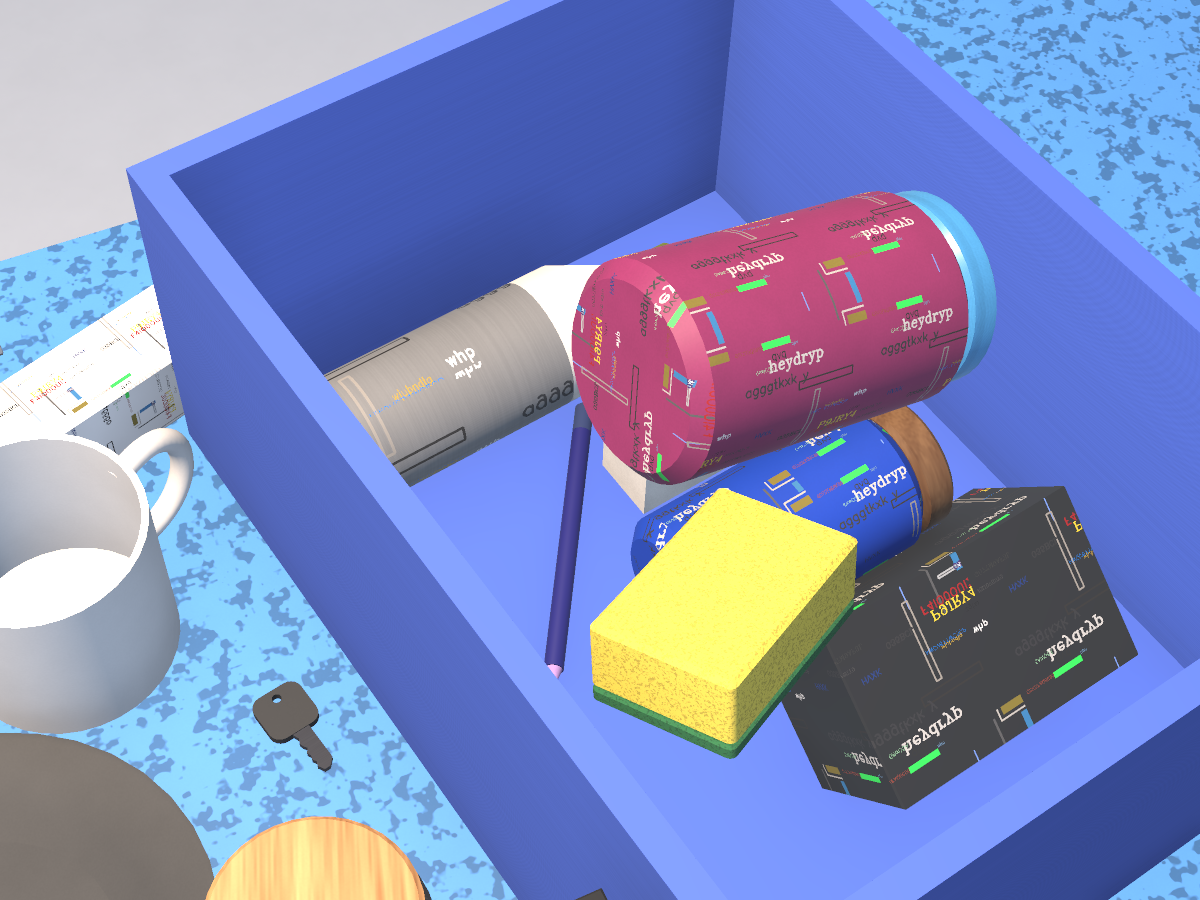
Between the box at (959, 647) and the sponge at (723, 621), which is nearer the lens?
sponge
How far back from the lens is point (989, 200) (millimeters)? Roughly is fine. Digits only.
796
What's the spatial distance between the box at (959, 647) and point (181, 842) (millimeters)? Roughly is fine. Digits only.
306
Can you tell if the key at (292, 720) is more than 300 millimetres away from the camera?
Yep
What's the range from the camera to the pen at (568, 542) (millimeters)? Roughly is fine. Digits only.
852
